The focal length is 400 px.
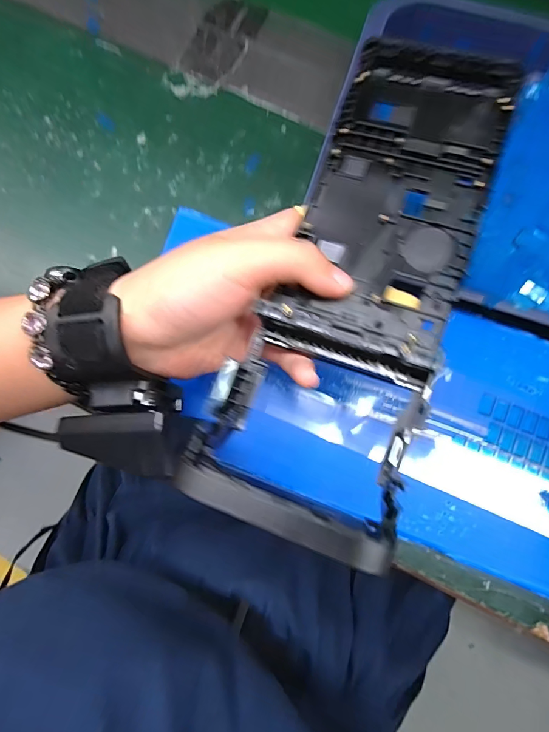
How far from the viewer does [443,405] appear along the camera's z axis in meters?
0.258

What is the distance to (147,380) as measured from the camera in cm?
18.7

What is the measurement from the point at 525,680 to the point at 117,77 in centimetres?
118.2

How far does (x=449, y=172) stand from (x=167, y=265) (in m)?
0.129

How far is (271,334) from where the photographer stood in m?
0.177

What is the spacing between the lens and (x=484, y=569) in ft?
0.790

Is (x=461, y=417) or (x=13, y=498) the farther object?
(x=13, y=498)

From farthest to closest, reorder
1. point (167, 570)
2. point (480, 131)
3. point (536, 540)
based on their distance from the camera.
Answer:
point (167, 570) → point (536, 540) → point (480, 131)

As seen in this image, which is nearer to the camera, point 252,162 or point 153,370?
point 153,370

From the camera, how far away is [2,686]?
0.141m

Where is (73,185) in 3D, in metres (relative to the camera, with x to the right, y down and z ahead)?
(-0.147, -0.132, 0.294)

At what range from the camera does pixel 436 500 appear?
0.819ft

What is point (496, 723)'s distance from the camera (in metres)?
0.839

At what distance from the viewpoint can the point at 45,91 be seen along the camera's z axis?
12.20 inches

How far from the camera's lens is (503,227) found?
11.10 inches

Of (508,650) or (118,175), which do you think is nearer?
(118,175)

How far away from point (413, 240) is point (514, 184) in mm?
177

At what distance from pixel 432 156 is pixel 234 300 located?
110 millimetres

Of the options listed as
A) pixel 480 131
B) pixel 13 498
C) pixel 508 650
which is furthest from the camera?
pixel 13 498

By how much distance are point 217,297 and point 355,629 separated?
1.068ft

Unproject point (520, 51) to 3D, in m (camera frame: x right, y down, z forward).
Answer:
(0.184, -0.235, 0.301)

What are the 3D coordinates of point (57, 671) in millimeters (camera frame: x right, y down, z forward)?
(-81, 114, 151)

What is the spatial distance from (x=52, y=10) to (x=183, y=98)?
132 millimetres
